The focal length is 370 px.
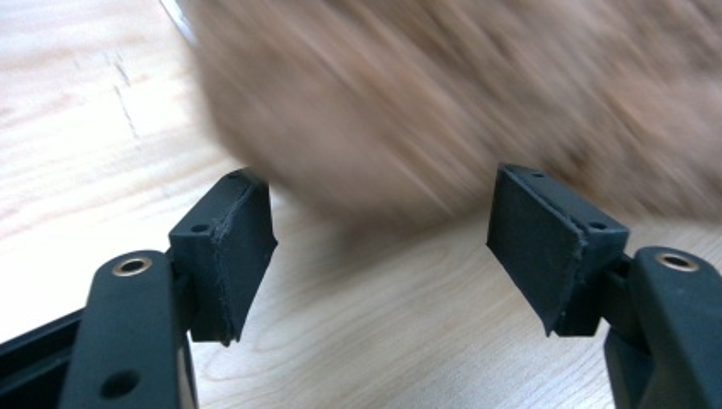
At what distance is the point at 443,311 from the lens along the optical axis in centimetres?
17.4

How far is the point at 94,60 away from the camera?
0.929ft

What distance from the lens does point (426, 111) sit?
10.4 cm

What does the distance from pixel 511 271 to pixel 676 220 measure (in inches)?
7.34

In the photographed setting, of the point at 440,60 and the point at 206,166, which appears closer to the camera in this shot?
the point at 440,60

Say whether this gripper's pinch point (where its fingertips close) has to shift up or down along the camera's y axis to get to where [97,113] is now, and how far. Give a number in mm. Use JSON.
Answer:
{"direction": "up", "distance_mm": 57}

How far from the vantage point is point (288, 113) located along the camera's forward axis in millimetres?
106

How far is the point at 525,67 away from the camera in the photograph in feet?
0.342

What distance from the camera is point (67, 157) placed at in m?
0.218

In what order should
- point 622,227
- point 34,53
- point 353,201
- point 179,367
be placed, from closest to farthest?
point 179,367
point 622,227
point 353,201
point 34,53

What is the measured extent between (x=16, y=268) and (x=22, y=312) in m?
0.026

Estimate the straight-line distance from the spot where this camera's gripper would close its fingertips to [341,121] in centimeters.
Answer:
2.3

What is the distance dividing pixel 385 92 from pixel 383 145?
0.053 feet

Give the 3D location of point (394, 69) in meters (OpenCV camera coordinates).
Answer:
(0.010, -0.040, 0.108)

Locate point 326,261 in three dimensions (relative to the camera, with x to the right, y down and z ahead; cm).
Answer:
(-1.8, 2.9, 18.7)

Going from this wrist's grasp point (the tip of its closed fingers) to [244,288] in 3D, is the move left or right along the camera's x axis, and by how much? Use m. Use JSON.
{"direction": "left", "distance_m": 0.033}

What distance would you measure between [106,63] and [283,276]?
236mm

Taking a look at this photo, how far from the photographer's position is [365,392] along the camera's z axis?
0.150m

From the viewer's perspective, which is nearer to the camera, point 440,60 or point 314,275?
point 440,60

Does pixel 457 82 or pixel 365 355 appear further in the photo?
pixel 365 355

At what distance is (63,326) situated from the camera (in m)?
0.065

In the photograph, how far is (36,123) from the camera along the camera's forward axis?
0.771 feet

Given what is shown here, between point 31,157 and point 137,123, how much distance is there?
0.059 m

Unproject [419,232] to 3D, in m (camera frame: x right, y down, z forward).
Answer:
(0.032, 0.015, 0.201)

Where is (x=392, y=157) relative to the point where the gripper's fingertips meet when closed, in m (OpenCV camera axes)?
(0.005, -0.010, 0.011)

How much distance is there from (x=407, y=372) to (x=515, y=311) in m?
0.061

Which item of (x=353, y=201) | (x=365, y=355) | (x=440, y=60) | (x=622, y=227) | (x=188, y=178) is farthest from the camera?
(x=188, y=178)
